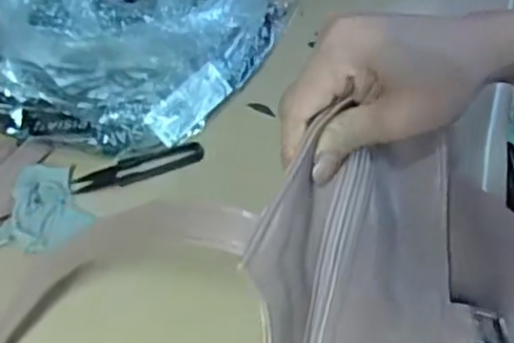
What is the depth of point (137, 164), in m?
0.498
